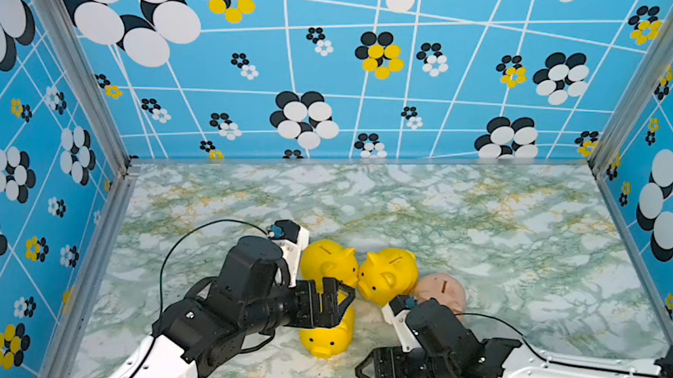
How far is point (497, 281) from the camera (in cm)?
102.0
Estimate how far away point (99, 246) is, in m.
1.13
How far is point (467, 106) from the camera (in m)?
1.14
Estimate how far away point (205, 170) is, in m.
1.21
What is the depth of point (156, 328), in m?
0.54
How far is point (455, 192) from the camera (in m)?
1.17
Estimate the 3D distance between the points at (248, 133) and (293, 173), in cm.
14.6
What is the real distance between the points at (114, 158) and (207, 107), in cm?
27.8
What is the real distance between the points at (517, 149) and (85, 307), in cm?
104.9
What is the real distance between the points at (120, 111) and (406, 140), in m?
0.67
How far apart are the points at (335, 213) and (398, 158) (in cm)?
25.6
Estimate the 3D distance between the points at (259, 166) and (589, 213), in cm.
77.5
